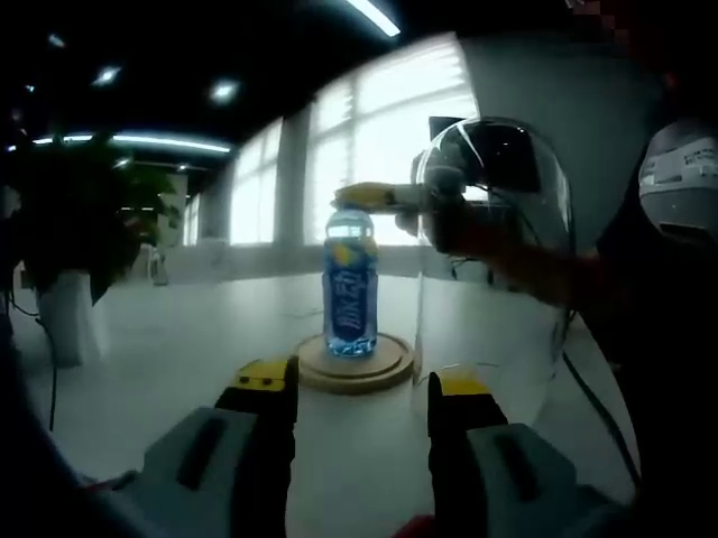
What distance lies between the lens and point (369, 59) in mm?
1747

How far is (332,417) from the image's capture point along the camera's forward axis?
188 mm

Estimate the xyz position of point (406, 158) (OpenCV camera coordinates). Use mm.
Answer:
(307, -766, 1639)

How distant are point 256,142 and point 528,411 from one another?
4.060 meters

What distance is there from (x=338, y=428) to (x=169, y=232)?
4.381m

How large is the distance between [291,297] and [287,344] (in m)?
0.388

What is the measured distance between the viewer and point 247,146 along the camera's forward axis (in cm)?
334.5

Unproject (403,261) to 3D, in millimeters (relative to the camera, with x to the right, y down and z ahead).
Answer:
(275, -1, 1716)

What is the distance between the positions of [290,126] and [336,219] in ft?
9.854

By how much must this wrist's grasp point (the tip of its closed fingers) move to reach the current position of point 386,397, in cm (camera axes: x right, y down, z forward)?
(2.5, 9.3, 9.9)

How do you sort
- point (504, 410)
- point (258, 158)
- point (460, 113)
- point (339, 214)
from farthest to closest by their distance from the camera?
point (258, 158), point (460, 113), point (339, 214), point (504, 410)

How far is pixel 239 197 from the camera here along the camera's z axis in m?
3.482

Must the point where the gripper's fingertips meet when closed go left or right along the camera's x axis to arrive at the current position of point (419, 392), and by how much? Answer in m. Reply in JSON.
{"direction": "right", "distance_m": 0.062}

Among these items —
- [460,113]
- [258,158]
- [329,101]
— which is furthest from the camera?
[258,158]

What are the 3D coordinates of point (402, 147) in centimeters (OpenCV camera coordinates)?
(28.2, -87.3, 166.1)

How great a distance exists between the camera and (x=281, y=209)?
2.727m

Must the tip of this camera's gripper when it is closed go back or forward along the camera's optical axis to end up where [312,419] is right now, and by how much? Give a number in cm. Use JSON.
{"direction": "forward", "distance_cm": 5.8}

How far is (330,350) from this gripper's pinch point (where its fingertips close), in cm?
19.9

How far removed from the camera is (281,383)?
0.083m

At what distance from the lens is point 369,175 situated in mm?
1879

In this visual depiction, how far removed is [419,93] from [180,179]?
476.8cm

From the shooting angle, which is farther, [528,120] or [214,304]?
[528,120]

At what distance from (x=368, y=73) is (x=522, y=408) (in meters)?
2.542

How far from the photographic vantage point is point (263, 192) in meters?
2.983

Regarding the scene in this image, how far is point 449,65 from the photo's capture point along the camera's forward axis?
1.282 m

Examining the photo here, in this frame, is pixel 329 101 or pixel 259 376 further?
pixel 329 101

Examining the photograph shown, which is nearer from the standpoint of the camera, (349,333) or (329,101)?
(349,333)
